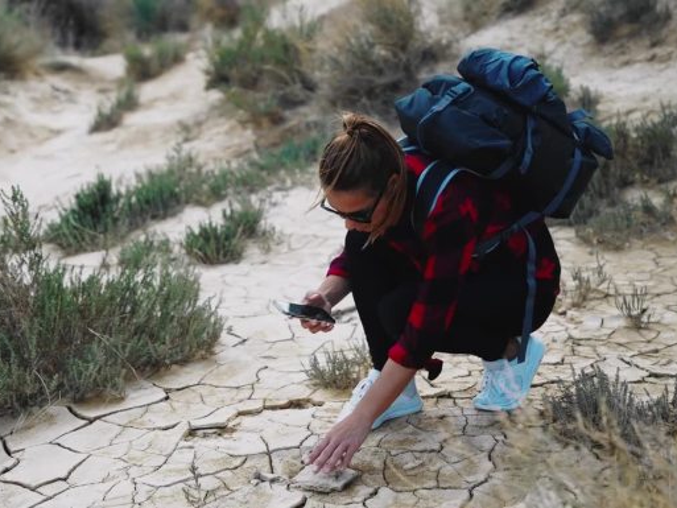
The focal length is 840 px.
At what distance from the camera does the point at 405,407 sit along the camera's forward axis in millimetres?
2769

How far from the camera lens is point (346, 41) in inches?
288

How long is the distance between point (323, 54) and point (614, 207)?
11.0 ft

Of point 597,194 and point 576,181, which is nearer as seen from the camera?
point 576,181

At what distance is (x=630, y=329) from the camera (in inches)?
140

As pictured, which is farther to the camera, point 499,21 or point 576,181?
point 499,21

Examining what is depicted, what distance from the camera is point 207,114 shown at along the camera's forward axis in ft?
27.1

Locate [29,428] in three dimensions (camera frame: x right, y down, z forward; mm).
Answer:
(-1099, 620, 2974)

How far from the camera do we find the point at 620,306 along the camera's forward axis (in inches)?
146

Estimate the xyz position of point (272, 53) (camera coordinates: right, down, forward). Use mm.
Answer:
(-621, -1888, 7864)

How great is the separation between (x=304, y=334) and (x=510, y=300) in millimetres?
1509

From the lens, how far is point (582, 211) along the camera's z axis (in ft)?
16.2

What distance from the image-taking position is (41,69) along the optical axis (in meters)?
9.96

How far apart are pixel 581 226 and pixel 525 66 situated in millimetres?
2692

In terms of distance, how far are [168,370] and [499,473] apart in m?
1.50

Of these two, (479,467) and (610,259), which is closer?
(479,467)

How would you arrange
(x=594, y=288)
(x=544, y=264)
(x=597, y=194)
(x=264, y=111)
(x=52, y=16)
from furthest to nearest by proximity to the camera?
(x=52, y=16), (x=264, y=111), (x=597, y=194), (x=594, y=288), (x=544, y=264)

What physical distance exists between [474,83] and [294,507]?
1287 millimetres

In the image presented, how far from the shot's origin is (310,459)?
7.39ft

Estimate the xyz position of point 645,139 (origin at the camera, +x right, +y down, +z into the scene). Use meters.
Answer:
(1.88, -0.70, 5.11)

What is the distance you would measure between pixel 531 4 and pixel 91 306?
591 cm

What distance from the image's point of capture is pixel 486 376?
2.74 m

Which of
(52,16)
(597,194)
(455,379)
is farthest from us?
(52,16)
